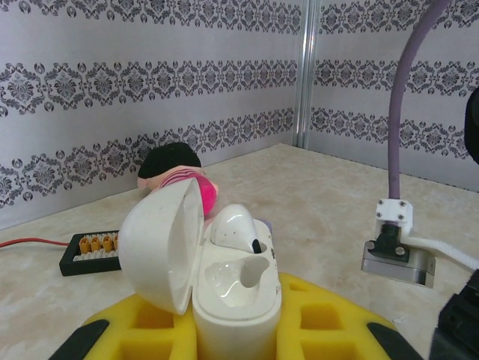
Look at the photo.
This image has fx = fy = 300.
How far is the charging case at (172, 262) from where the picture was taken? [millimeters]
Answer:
~61 mm.
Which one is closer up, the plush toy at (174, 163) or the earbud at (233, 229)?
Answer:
The earbud.
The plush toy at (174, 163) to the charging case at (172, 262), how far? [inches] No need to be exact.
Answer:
~19 in.
